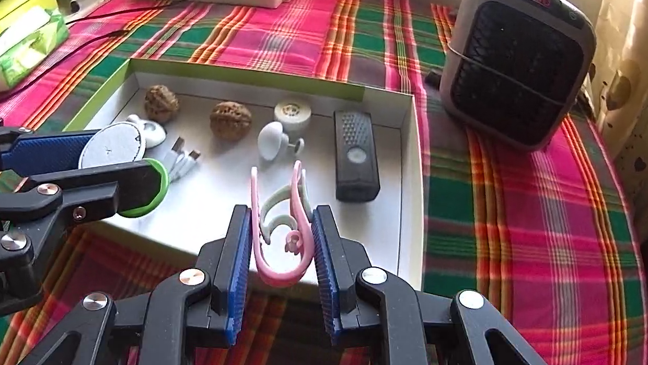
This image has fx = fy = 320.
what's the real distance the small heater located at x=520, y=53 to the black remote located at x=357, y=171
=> Approximately 150 millimetres
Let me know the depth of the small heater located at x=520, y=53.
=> Approximately 178 millimetres
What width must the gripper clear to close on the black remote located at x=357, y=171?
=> Approximately 26 millimetres
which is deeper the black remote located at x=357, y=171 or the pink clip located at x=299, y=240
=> The black remote
